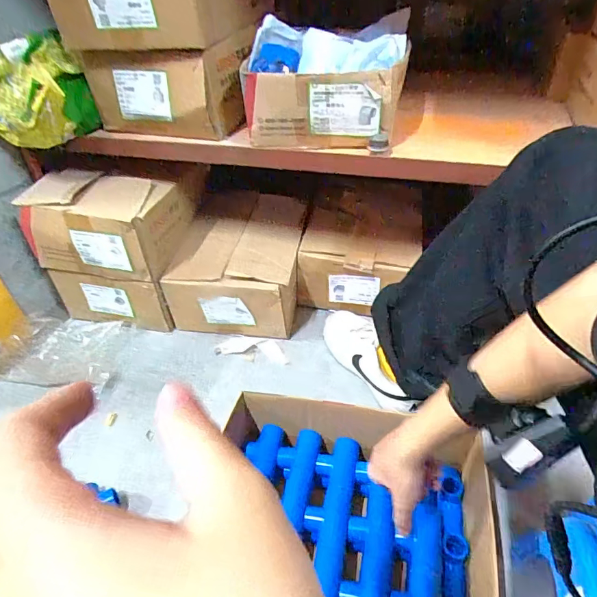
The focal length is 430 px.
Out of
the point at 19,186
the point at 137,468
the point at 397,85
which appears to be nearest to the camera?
the point at 397,85

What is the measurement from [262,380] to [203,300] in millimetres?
170

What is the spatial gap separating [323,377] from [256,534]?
64.6cm

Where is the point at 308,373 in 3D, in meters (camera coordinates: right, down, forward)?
(0.017, 0.127, 0.735)

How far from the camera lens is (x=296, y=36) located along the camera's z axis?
22.89 inches

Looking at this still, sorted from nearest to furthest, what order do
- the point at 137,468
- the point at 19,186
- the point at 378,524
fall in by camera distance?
the point at 378,524
the point at 137,468
the point at 19,186

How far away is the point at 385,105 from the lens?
1.809 ft

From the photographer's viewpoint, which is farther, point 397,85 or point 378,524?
point 397,85

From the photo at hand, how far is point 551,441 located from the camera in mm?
312

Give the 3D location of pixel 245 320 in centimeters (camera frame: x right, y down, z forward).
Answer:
(-9.4, 3.8, 76.5)

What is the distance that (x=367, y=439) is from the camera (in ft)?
1.864

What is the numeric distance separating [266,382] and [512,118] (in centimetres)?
58.7

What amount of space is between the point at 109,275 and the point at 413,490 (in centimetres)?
57.2

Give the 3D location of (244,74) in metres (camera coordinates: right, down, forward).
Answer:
(-0.068, -0.280, 0.543)

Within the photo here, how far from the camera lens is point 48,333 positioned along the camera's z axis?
2.482 ft

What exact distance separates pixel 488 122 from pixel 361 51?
0.875 ft

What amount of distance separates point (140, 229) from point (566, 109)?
26.74 inches

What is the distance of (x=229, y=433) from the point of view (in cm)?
57.1

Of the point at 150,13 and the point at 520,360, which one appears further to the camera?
the point at 150,13

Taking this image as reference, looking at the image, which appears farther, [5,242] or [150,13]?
[5,242]

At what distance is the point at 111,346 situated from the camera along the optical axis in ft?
2.556

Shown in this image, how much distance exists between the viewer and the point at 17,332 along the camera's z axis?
2.399ft

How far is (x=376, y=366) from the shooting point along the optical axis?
2.125 feet
